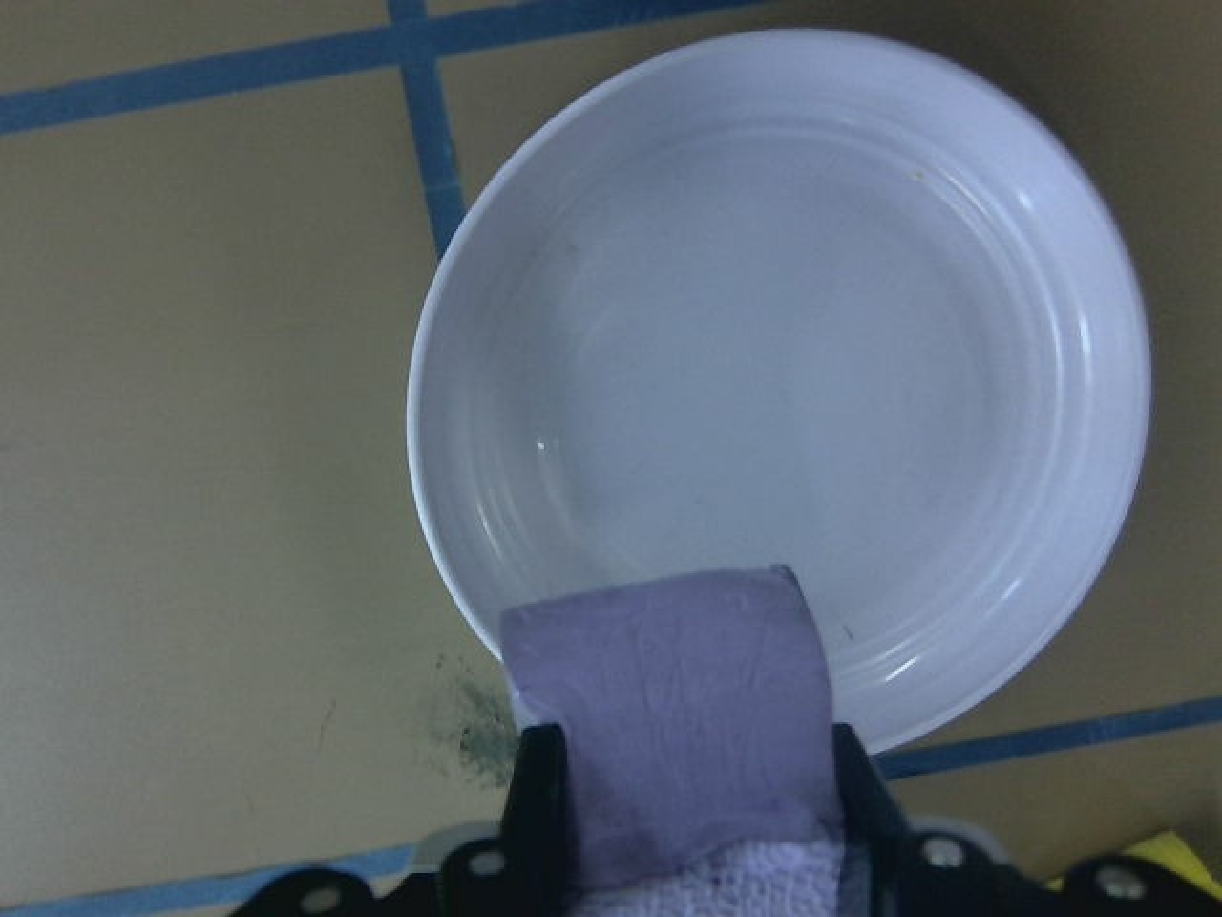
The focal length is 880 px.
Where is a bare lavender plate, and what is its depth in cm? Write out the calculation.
Pixel: (804, 365)
Opposite edges: (433, 281), (1140, 463)
Span in pixels = √((1140 - 433)² + (463 - 281)²) = 730 px
Actual span ≈ 19.5 cm
Depth = focal length × actual span / span in pixels = 880 × 19.5 / 730 = 23.5 cm
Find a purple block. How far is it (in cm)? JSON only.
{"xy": [674, 717], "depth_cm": 13.7}
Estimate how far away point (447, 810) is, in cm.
28.6
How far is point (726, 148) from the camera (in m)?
0.236
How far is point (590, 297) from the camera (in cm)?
24.5
